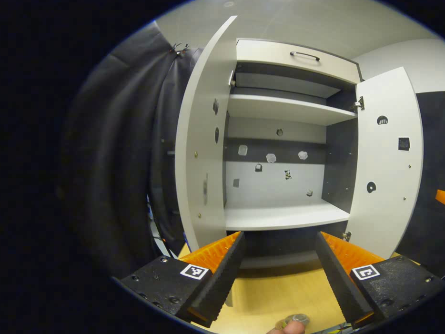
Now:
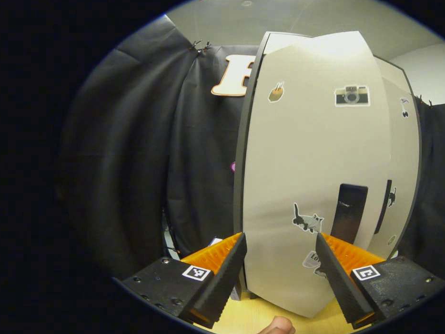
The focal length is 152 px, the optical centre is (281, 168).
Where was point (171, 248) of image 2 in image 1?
[157, 237]
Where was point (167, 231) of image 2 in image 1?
[152, 220]
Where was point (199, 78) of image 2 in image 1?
[177, 78]
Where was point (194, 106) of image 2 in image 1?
[172, 105]
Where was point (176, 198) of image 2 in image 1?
[159, 187]
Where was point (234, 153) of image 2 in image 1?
hidden
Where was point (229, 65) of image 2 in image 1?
hidden
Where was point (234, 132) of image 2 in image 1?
hidden
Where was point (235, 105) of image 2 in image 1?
hidden
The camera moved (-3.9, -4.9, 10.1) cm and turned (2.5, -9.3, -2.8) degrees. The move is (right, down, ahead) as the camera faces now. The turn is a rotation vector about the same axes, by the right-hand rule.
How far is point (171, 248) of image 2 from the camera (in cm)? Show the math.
In image 1: (157, 237)
Lens distortion: too large to triangulate
Depth by eye ≈ 54.3 cm
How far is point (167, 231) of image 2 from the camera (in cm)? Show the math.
In image 1: (152, 220)
Lens distortion: too large to triangulate
Depth by eye ≈ 53.9 cm
